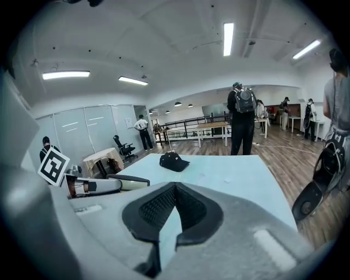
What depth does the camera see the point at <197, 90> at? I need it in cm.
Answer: about 329.2 cm
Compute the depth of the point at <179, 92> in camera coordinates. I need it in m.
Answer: about 3.662 m
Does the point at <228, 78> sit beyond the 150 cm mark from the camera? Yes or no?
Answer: yes
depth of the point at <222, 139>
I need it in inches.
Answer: about 123.0 in
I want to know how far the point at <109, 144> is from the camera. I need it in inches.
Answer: about 106.3 in
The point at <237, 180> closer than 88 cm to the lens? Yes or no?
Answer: yes
